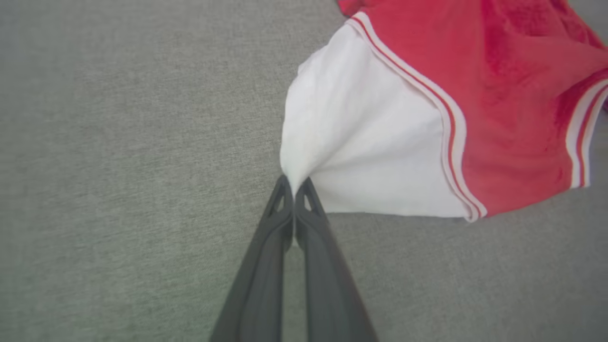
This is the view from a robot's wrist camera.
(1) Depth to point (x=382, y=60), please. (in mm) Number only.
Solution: 150
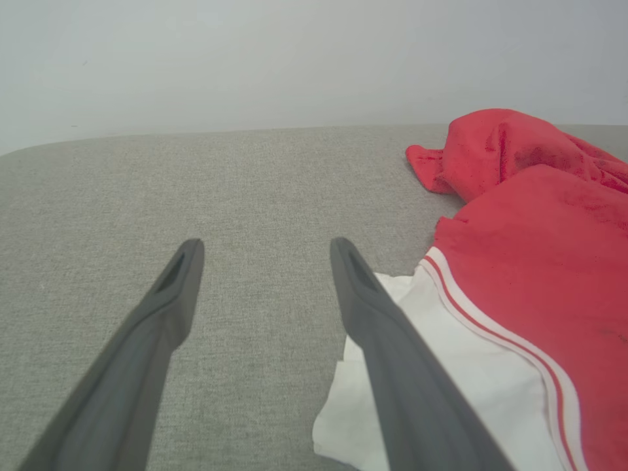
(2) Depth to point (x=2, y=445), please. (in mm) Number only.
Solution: 141
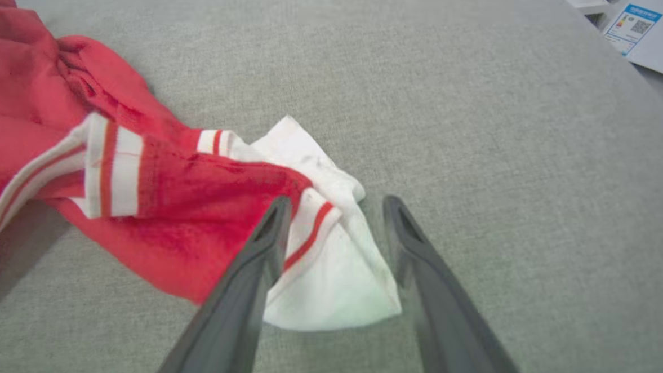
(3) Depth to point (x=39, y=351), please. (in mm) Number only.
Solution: 121
